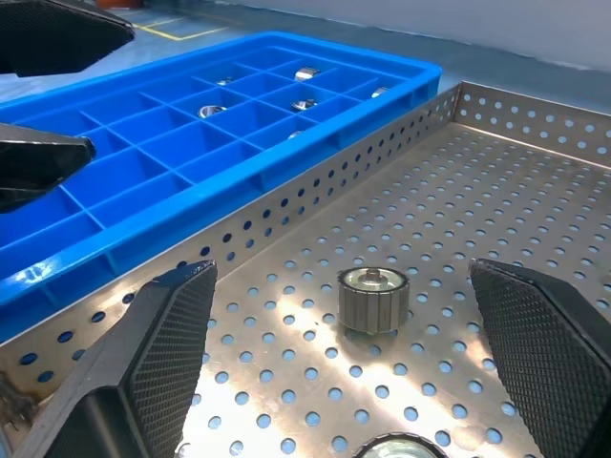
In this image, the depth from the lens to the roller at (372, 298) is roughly 19.4 cm.
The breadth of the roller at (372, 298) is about 3.7 cm.
